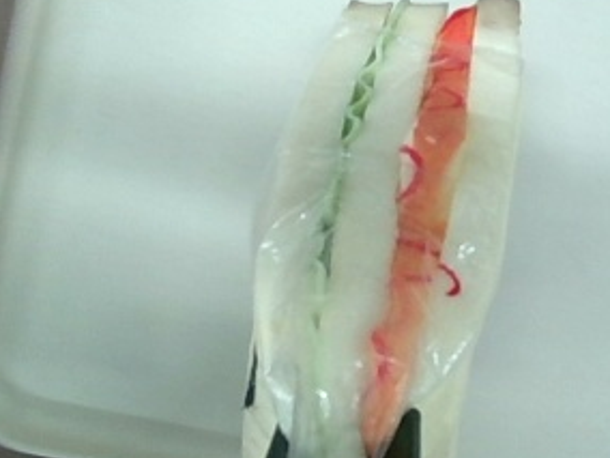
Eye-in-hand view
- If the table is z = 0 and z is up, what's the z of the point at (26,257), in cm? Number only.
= 0.0
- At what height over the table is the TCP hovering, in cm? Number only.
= 16.8
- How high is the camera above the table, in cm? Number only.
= 31.3
